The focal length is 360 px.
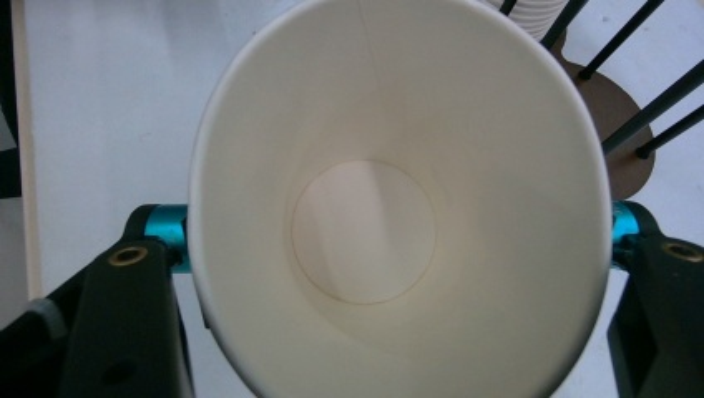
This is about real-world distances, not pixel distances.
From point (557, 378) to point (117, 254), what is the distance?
3.31 inches

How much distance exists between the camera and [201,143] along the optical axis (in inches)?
2.63

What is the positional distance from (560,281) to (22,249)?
245 mm

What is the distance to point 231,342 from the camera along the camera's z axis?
61mm

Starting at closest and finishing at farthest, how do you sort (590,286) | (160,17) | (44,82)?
(590,286), (44,82), (160,17)

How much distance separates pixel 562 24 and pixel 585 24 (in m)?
0.143

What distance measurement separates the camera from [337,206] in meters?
0.120

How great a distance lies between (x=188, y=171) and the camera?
20.9cm

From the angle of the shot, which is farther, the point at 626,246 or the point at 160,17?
the point at 160,17

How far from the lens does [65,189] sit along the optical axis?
200 mm

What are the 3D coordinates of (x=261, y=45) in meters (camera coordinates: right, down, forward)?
(-0.018, -0.030, 0.070)

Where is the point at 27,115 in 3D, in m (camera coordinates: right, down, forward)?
(-0.195, -0.050, 0.216)

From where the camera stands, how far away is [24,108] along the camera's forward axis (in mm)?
217

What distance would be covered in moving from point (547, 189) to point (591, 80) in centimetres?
22.1

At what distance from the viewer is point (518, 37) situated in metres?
0.070

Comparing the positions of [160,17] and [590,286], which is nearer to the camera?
[590,286]

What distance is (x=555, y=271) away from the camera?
0.074 meters
